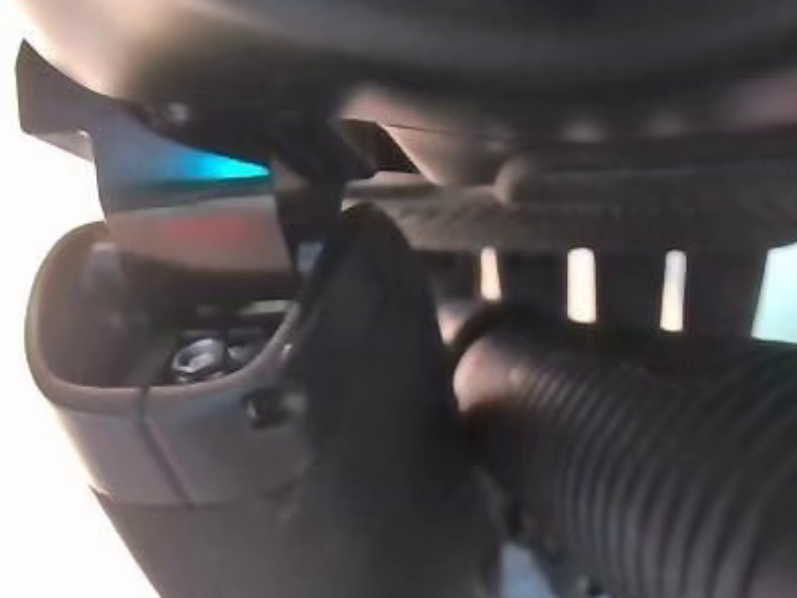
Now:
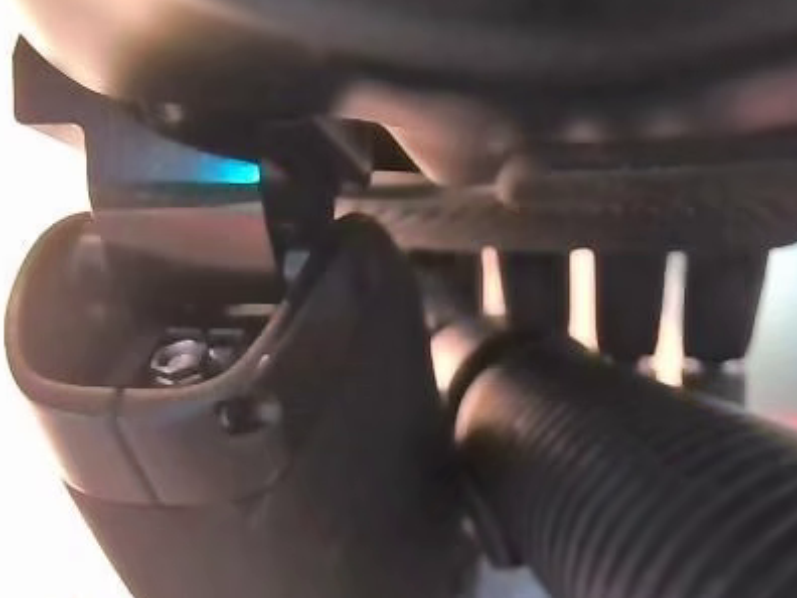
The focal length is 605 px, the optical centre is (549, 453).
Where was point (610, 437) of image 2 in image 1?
moved
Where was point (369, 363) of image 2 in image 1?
moved
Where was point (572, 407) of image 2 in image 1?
moved
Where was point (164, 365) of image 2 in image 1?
moved
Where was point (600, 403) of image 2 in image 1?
moved
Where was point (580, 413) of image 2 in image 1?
moved
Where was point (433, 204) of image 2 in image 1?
on the gripper
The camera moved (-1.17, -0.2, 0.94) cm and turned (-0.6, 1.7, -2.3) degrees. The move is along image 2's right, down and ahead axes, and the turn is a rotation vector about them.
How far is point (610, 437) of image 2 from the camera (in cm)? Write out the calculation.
Same point in image 1: it moved, so can't triangulate
Estimated depth ≈ 6.7 cm
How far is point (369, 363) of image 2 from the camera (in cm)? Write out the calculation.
Same point in image 1: it moved, so can't triangulate
Estimated depth ≈ 6.3 cm
